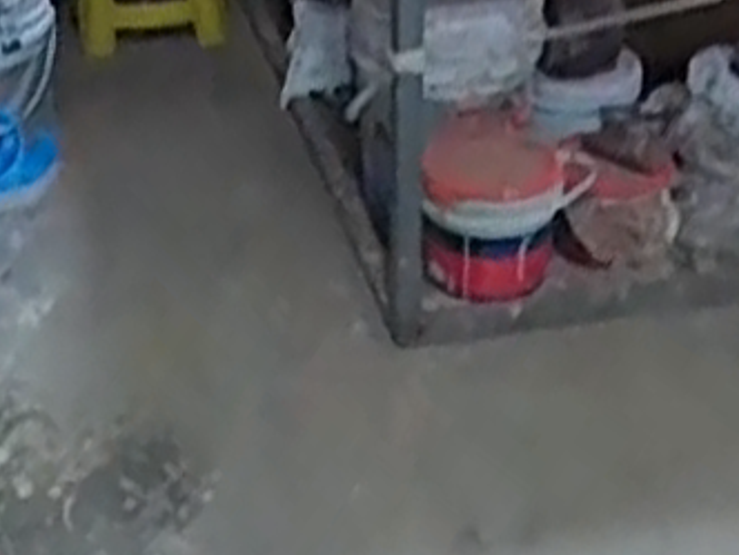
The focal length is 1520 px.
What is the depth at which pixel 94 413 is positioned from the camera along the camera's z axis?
2.072 m

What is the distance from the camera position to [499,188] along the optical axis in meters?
2.277

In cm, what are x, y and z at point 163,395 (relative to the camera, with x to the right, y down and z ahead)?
(-28.4, 16.3, 208.1)

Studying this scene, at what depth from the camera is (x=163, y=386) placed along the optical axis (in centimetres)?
210.1

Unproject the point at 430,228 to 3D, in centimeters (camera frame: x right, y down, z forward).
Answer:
(8.9, -7.1, 225.6)

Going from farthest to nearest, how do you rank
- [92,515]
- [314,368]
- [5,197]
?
[5,197] > [314,368] > [92,515]

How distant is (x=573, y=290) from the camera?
2271 mm

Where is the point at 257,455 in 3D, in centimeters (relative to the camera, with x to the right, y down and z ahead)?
(-14.7, 23.3, 197.8)

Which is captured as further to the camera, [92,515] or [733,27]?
[733,27]

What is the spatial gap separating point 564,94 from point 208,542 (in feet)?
3.338

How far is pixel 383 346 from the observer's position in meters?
2.197

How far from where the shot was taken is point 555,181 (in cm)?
232.2

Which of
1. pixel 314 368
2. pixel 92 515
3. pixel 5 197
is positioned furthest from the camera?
pixel 5 197

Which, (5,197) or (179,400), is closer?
(179,400)

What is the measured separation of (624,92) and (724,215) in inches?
12.74

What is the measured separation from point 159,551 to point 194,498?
0.092 meters

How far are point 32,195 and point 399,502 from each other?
3.074ft

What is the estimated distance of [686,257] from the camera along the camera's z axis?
7.656 ft

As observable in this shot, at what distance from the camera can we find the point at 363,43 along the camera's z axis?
8.429ft

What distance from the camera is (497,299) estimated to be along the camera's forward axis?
2.243m

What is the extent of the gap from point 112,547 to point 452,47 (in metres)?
0.886

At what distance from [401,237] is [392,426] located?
12.62 inches
